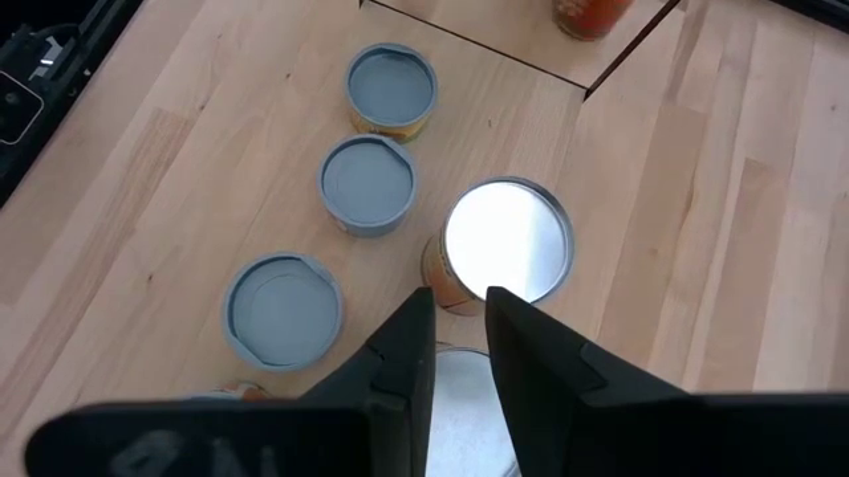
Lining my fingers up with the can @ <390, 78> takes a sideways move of 0.038 m left.
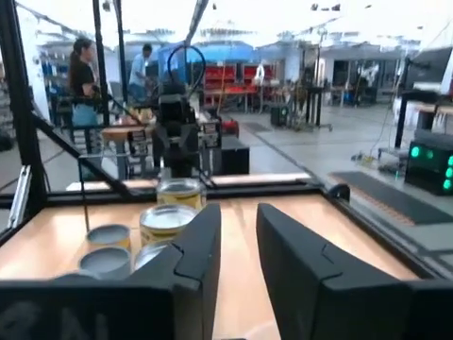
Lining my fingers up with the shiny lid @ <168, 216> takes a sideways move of 0.067 m left.
